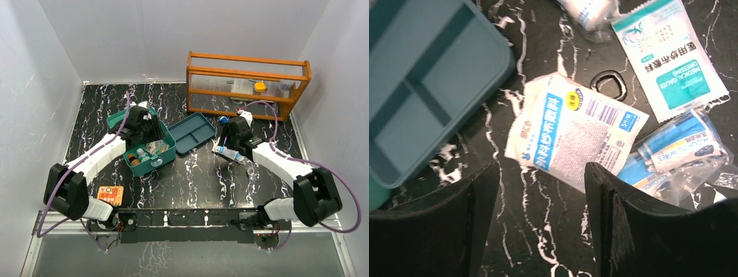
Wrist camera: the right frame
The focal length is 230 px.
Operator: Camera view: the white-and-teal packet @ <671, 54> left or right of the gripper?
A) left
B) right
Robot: B
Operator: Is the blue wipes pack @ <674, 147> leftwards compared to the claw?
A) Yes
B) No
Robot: B
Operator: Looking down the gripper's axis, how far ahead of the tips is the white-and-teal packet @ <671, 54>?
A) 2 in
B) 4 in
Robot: B
